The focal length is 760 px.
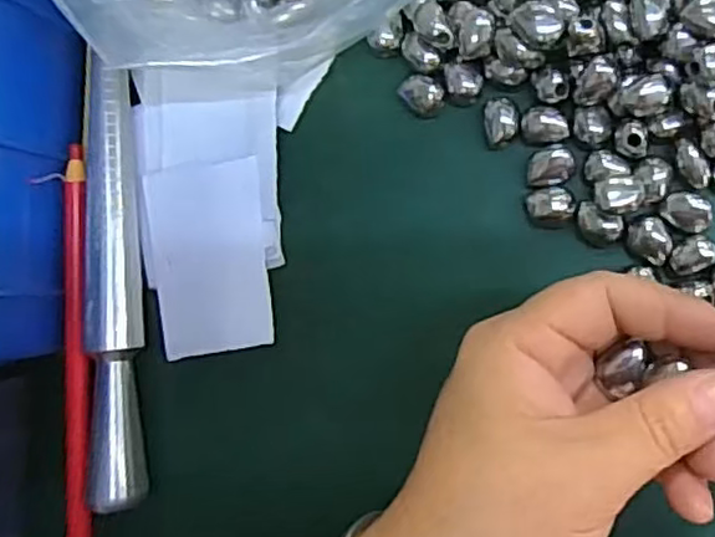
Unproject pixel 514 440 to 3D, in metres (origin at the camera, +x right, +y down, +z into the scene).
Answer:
(0.044, 0.046, 0.206)

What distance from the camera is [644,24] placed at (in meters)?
0.254

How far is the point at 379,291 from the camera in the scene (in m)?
0.323

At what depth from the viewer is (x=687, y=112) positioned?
0.873 ft

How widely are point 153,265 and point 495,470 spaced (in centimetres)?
18.5

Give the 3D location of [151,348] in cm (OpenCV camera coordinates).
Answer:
(-8.0, 3.1, 33.4)

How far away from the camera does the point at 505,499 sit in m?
0.201

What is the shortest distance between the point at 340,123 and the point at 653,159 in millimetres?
129

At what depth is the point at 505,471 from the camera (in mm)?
203

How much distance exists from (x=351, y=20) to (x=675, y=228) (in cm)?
15.1

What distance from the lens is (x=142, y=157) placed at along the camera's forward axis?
33.8cm

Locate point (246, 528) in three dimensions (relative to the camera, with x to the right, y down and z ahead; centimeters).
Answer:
(-4.0, 10.3, 32.7)

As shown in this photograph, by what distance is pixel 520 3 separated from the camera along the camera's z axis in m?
0.279

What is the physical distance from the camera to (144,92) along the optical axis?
0.339 meters

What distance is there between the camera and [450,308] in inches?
12.44
